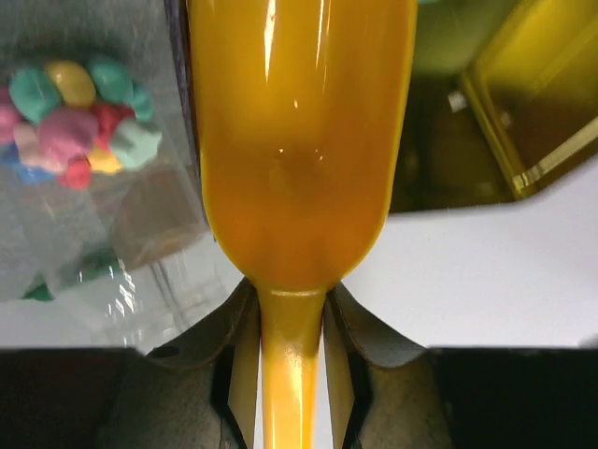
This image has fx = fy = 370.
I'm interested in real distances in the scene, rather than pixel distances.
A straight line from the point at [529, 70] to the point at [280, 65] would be 6.7 inches long.
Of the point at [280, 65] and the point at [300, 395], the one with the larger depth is the point at [300, 395].
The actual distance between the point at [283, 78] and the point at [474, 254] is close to 21.4 inches.
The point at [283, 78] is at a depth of 3.5 inches.
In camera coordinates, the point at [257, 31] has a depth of 3.3 inches.
